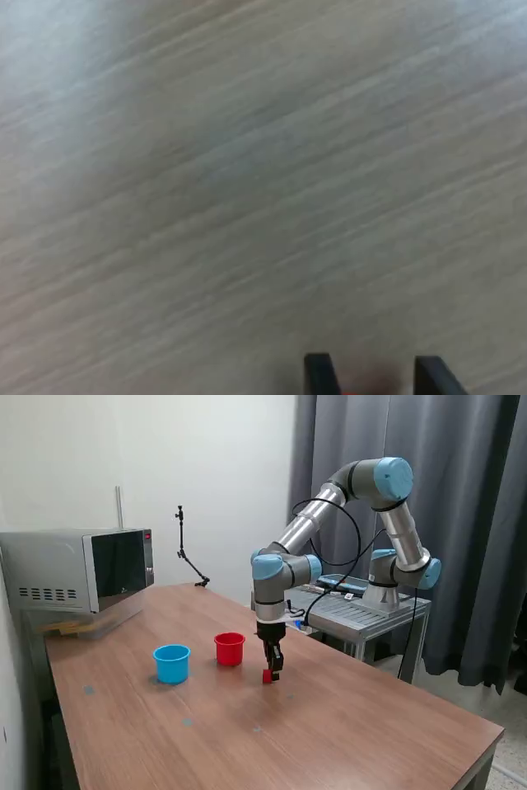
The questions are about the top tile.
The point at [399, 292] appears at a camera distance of 0.172 meters.
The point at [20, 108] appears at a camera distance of 0.173 meters.
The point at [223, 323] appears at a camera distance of 0.174 meters.
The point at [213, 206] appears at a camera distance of 0.172 meters.
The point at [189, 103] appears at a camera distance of 0.171 meters.
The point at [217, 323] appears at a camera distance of 0.174 meters.
